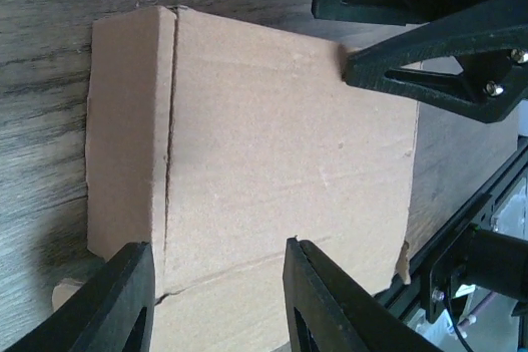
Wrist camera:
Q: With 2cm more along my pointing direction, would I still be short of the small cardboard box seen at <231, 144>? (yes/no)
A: Yes
